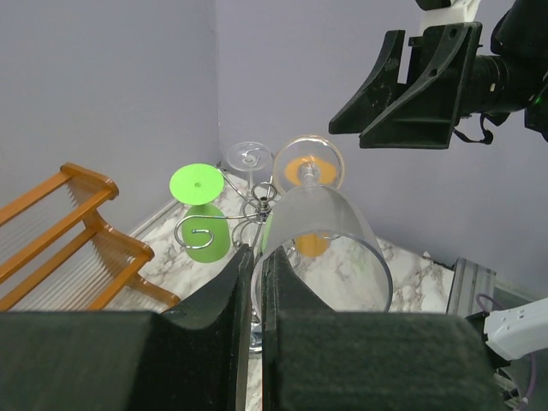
In this image, pixel (197, 89) is behind pixel (317, 26) by roughly 147 mm.
In the real scene, pixel (317, 26) and pixel (197, 89) are separated by 334 mm, point to point.
Pixel (200, 19) lies at a distance from pixel (463, 267) of about 875 mm.
